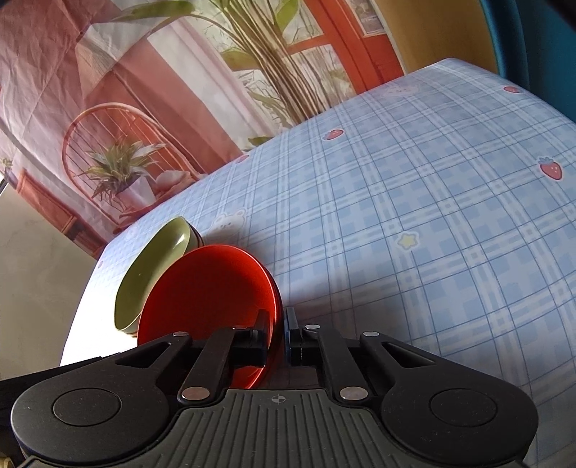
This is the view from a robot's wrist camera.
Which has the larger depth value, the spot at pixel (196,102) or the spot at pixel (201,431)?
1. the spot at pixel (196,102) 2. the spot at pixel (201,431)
1.
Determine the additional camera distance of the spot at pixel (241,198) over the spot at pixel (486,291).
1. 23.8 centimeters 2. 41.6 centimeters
1.
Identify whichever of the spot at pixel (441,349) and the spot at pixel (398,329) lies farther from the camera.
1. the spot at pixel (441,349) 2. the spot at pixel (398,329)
2.
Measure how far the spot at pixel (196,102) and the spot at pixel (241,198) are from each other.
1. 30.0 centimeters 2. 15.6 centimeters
1.
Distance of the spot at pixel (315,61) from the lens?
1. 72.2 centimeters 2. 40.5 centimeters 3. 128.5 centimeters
2.
